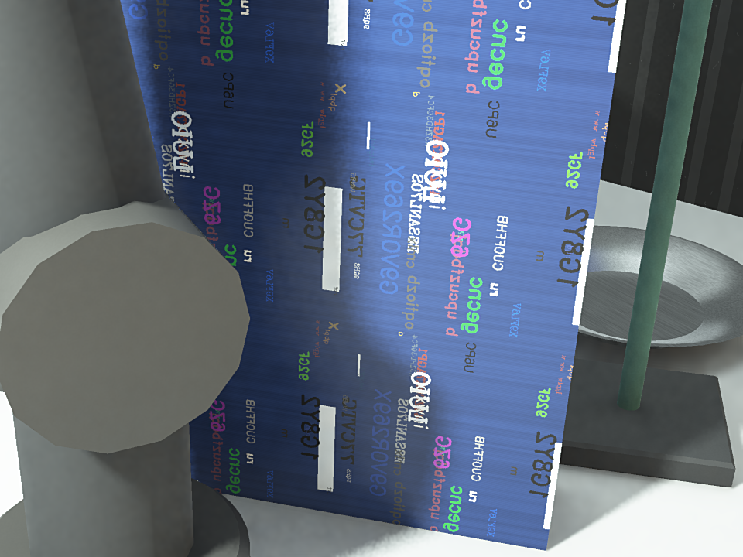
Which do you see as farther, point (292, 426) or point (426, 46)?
point (292, 426)

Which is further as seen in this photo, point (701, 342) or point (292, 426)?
point (701, 342)

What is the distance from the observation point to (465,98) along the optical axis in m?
0.416

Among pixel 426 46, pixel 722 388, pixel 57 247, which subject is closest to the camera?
pixel 57 247

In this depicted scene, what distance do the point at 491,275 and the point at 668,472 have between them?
175mm

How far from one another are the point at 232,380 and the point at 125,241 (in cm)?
17.0

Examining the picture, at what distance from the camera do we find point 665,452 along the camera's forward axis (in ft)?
1.801

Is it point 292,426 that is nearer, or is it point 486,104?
point 486,104

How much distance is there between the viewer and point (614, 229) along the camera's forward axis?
2.564 feet

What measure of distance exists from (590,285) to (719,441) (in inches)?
7.77

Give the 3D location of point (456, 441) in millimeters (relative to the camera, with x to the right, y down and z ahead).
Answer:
(38, 72, 485)

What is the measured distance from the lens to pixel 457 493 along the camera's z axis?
498mm

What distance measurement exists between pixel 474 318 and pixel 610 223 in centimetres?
41.7

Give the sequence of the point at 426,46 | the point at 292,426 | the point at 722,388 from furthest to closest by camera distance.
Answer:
the point at 722,388 → the point at 292,426 → the point at 426,46

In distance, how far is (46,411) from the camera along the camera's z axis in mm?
351

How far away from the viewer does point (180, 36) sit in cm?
43.1

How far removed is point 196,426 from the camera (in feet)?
1.686

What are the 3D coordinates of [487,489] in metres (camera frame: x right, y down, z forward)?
(0.052, 0.095, 0.493)

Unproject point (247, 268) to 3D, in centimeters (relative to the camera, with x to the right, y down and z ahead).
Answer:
(-5.3, -0.4, 47.0)

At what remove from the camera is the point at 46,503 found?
1.309 feet

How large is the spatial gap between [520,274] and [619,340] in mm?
214

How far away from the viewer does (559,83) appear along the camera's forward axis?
406 mm

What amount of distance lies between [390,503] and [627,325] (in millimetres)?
249
